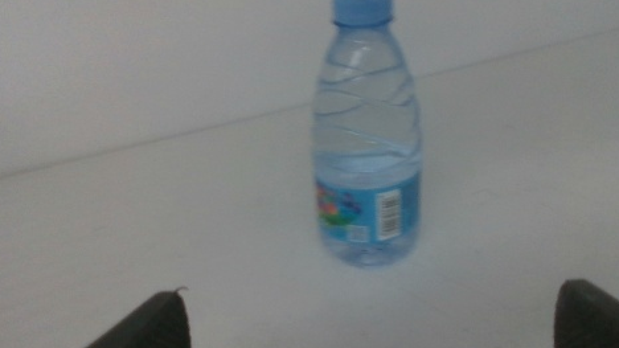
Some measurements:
- z offset the bottle at (368,138) from the point at (586,306): 0.22 metres
- distant one of the point at (109,254), the point at (406,134): The point at (109,254)
- viewer distance to the point at (48,54): 0.49 metres
- line length the point at (48,54) to the bottle at (368,138): 0.30 metres
